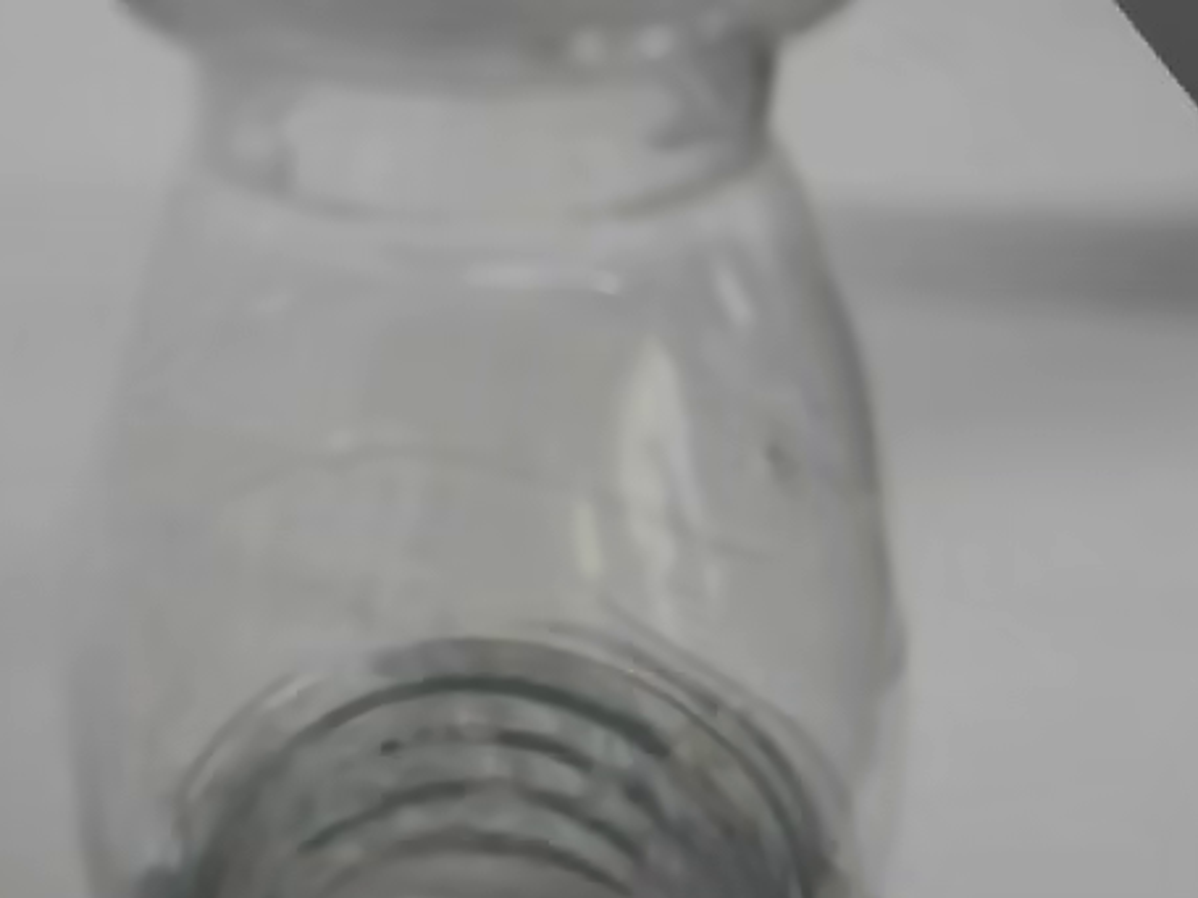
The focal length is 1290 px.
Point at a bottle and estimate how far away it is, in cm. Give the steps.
Pixel: (492, 636)
Endpoints: (80, 630), (899, 630)
Size in the image = 899 - 80 = 819 px
Actual size ≈ 15.7 cm
Distance = focal length * actual size / size in the image = 1290 * 15.7 / 819 = 24.7 cm
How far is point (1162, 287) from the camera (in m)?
0.33
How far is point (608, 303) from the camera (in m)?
0.34
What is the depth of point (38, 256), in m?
0.36
